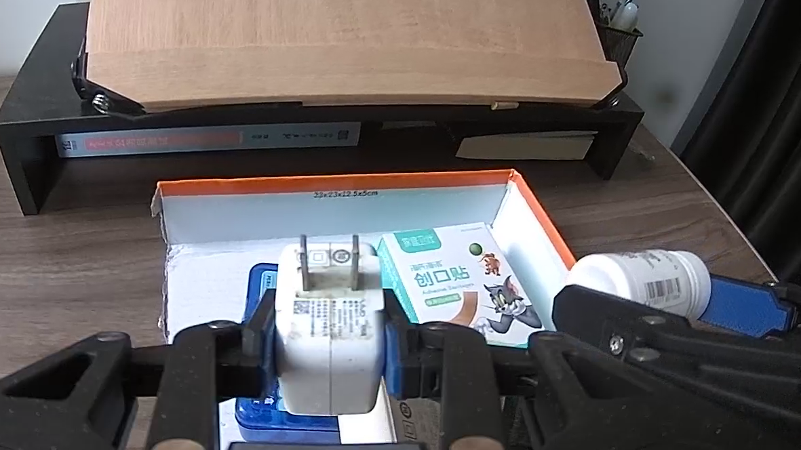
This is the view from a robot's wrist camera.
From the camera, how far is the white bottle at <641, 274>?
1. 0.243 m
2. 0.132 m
2. 0.132 m
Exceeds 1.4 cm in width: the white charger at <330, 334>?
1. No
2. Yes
2. Yes
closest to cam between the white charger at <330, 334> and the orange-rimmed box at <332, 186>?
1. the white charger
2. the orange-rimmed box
1. the white charger
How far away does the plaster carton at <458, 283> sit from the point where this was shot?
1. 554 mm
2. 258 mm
2. 258 mm
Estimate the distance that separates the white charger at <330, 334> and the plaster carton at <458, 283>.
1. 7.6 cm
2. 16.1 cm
2. 16.1 cm
